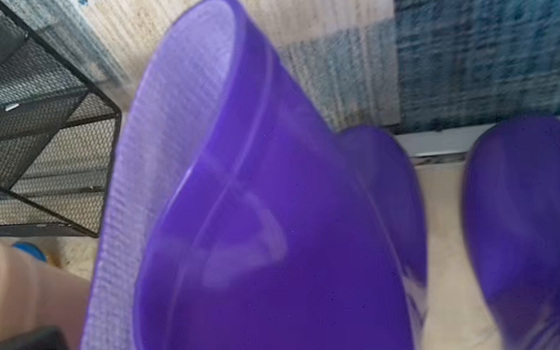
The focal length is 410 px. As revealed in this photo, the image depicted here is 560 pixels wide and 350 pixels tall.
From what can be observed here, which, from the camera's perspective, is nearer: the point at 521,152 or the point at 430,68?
the point at 521,152

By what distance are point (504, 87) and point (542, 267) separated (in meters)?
0.154

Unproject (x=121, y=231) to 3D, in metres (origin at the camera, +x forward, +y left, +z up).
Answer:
(0.106, 0.044, -0.014)

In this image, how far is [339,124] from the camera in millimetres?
416

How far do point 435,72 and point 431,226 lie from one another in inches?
4.27

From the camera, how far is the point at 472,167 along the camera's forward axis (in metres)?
0.323

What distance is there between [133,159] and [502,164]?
0.257m

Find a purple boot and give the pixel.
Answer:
(269, 300)

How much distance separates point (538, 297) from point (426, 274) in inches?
3.09

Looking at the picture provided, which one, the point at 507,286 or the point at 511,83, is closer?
the point at 507,286

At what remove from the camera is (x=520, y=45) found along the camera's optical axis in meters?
0.340

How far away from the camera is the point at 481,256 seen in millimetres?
293

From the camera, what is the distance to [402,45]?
0.342 metres

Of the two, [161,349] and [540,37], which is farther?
[540,37]

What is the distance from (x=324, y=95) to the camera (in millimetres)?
386

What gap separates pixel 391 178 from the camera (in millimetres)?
336

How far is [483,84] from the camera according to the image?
1.220 ft

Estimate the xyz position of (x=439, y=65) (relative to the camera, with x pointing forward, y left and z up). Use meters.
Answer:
(0.356, -0.110, 0.073)
